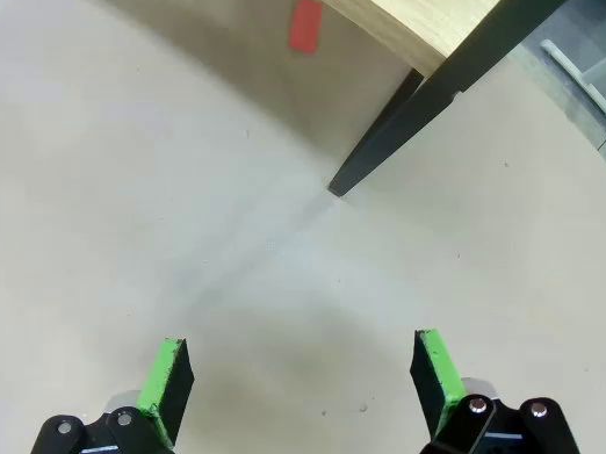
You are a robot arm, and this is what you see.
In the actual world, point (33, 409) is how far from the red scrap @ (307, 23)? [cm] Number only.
33.3
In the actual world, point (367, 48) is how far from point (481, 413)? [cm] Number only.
26.9
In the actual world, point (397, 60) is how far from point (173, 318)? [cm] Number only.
24.1
